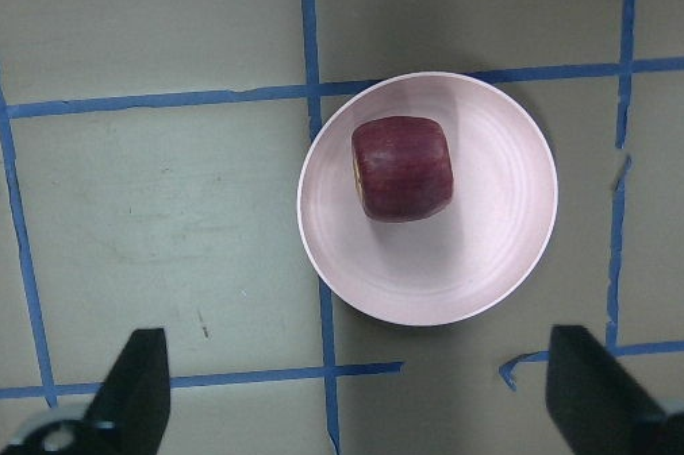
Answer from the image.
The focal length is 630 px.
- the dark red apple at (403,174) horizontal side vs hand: right
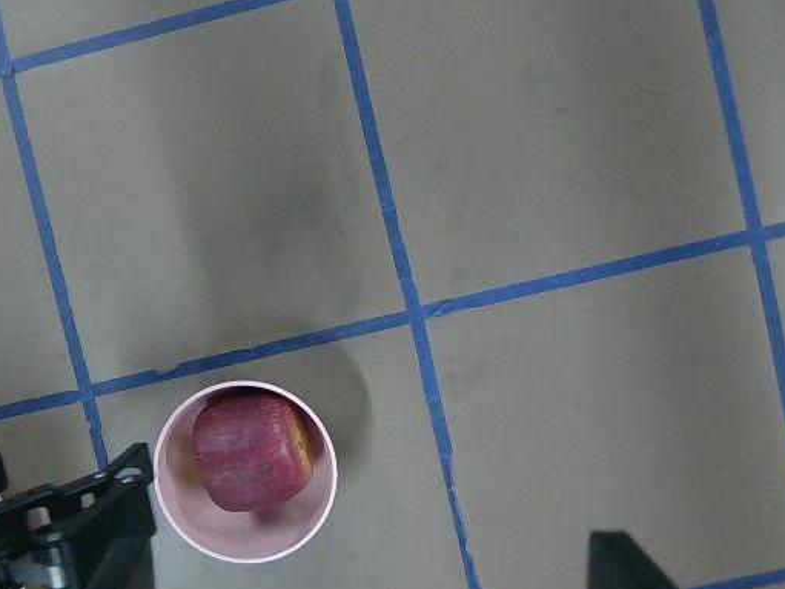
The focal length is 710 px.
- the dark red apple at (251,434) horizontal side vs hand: left
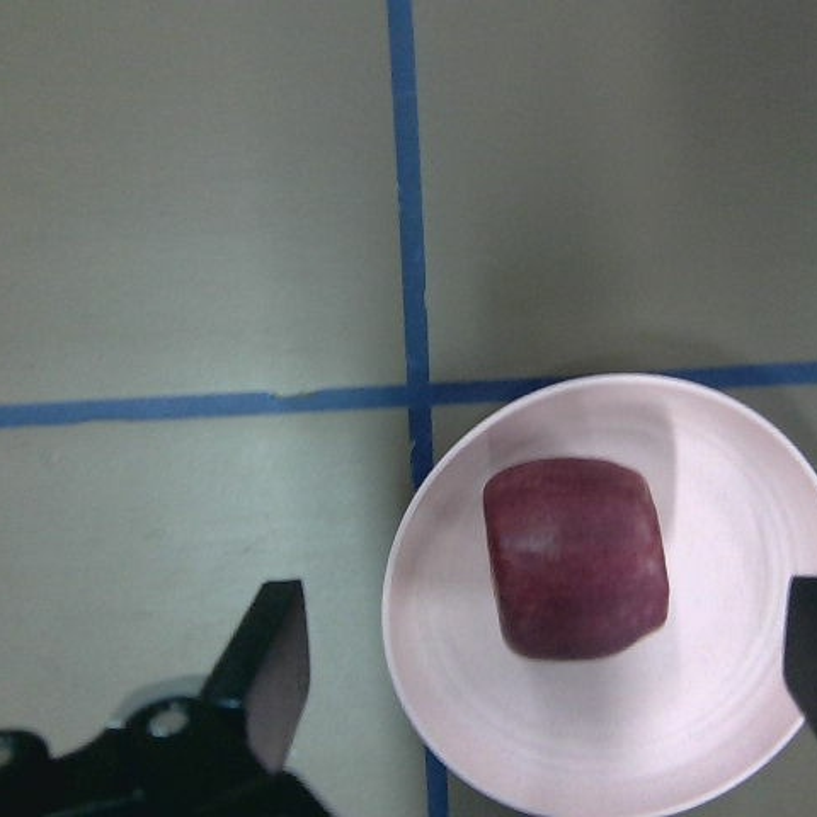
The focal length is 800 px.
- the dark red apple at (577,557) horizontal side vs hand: right
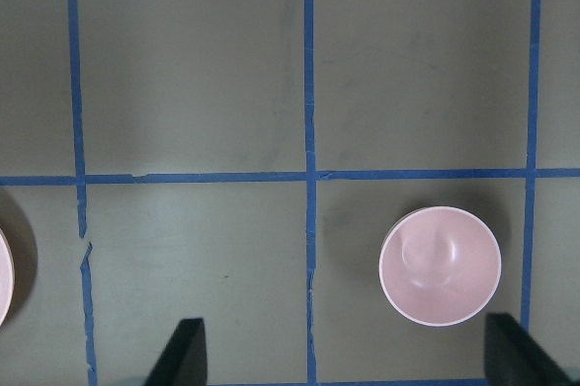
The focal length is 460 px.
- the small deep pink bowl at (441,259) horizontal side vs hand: right
